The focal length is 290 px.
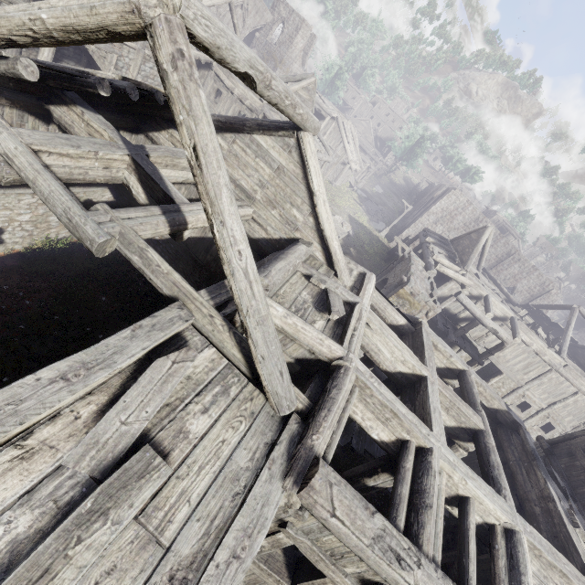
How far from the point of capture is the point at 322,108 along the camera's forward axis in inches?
1352

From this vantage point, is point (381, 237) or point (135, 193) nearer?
point (135, 193)

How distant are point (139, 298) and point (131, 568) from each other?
374 inches

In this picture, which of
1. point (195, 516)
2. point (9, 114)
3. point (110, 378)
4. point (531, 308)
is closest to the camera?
point (195, 516)

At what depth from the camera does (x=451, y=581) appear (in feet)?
12.6

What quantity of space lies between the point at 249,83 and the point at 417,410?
725 cm

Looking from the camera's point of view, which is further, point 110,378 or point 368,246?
point 368,246

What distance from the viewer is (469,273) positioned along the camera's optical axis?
22.1 meters

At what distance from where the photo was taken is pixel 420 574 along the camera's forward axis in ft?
11.8

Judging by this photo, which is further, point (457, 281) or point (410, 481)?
point (457, 281)

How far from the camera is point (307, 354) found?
18.5 ft

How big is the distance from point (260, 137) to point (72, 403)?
24.4 ft

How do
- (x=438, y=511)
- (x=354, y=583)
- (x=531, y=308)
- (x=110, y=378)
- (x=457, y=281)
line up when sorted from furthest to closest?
(x=531, y=308) > (x=457, y=281) > (x=438, y=511) > (x=354, y=583) > (x=110, y=378)

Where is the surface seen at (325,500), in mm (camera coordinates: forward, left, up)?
(3564, -407, -2534)

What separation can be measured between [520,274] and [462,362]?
3050 cm

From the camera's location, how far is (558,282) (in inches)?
2441

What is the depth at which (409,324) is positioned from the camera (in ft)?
31.6

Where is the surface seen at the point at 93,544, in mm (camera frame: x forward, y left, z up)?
(2377, 1616, -2046)

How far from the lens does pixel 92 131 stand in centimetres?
662

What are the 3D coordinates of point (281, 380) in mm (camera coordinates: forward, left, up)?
(4258, 153, -1284)

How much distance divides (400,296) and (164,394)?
12959mm

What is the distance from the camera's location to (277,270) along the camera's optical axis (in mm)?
5965

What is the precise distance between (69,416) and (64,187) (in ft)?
12.1
